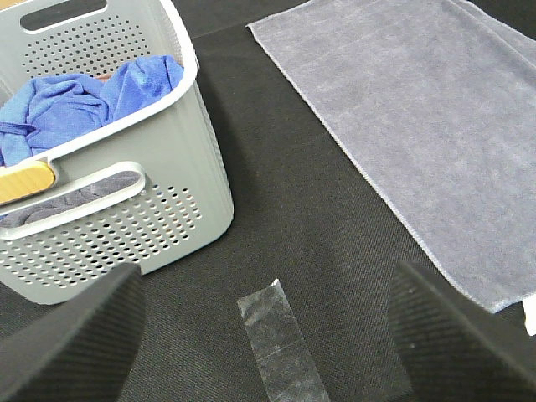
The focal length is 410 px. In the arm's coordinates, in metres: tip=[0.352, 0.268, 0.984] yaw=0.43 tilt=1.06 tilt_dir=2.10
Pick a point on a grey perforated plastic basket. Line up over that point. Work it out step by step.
Grey perforated plastic basket: at (180, 167)
Spot straight below the gripper: below the picture
Gap right in the picture ≈ -0.091 m
Gap up in the picture ≈ 0.175 m
Picture right, in the arm's axes = (cos(yaw), sin(yaw)) = (cos(0.43), sin(0.43)) = (0.909, 0.417)
Picture up, in the arm's axes = (-sin(yaw), cos(yaw)) = (-0.417, 0.909)
Move = gap right × picture right + gap up × picture up = -0.091 × (0.909, 0.417) + 0.175 × (-0.417, 0.909) = (-0.156, 0.121) m
Goal = tip + move = (0.352, 0.268) + (-0.156, 0.121) = (0.196, 0.389) m
Length of the move = √((-0.156)² + 0.121²) = 0.197 m
Lined up before the move (within 0.02 m)? 0.197 ≥ 0.02, so no
